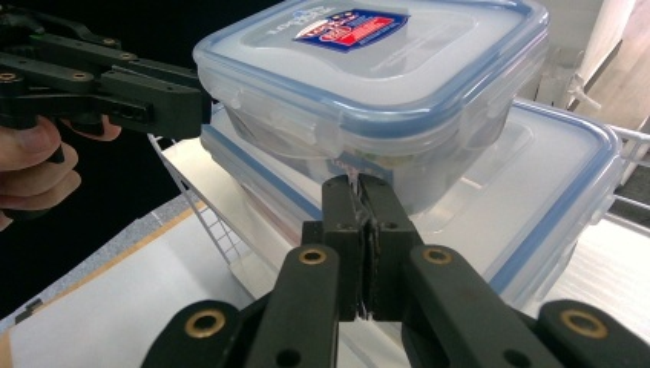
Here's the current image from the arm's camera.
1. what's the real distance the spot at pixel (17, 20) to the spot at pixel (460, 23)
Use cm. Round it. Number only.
22
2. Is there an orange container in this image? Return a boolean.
false
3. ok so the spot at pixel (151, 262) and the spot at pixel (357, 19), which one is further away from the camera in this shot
spot at pixel (151, 262)
